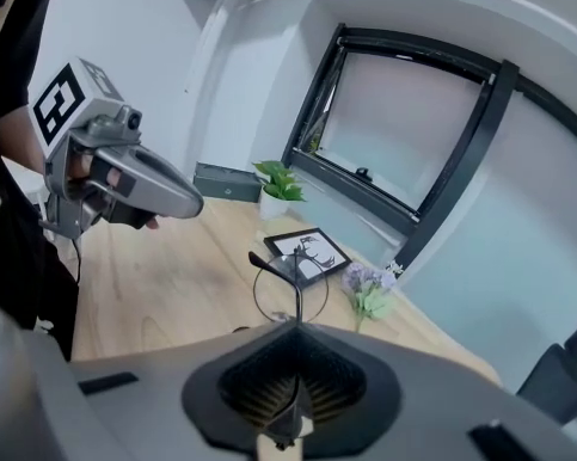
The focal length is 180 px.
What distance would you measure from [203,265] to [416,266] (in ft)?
2.98

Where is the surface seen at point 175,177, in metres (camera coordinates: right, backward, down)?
(-0.121, -0.175, -0.057)

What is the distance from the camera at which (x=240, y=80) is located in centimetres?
93.7

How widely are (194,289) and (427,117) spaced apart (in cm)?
115.1

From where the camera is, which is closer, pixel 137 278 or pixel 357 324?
pixel 137 278

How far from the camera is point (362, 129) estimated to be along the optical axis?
931mm

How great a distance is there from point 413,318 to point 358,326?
9.03 inches

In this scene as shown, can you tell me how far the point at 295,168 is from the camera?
3.756ft

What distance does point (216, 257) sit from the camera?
1.310 feet

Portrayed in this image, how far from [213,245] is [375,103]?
1089mm

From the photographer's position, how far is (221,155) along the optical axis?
1.16 m

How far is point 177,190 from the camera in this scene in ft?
0.49

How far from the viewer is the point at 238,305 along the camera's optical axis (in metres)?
0.32

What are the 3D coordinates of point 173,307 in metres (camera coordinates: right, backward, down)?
(-0.196, -0.267, 0.128)

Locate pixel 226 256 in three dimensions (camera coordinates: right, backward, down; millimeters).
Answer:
(-146, -414, 59)

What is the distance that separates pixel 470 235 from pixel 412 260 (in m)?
0.30

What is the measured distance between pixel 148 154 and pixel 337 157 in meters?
1.10

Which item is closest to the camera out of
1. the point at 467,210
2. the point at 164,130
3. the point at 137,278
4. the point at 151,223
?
the point at 151,223

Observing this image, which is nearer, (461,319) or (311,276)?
(311,276)

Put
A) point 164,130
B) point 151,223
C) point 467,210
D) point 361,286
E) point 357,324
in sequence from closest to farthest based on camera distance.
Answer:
point 151,223
point 357,324
point 361,286
point 467,210
point 164,130

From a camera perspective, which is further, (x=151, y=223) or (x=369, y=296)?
(x=369, y=296)

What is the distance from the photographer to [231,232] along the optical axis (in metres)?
0.49

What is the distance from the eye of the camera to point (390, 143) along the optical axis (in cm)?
84.4
